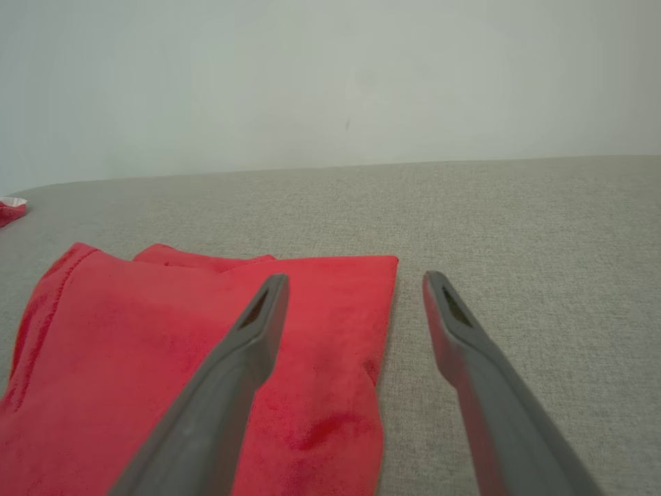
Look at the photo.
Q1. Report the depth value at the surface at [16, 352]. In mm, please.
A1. About 203 millimeters.

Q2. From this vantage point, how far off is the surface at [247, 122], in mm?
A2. About 581 millimeters.

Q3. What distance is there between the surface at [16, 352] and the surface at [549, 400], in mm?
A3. About 293 millimeters.

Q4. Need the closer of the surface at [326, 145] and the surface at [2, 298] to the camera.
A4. The surface at [2, 298].

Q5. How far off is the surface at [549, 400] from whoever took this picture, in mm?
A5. About 146 millimeters.

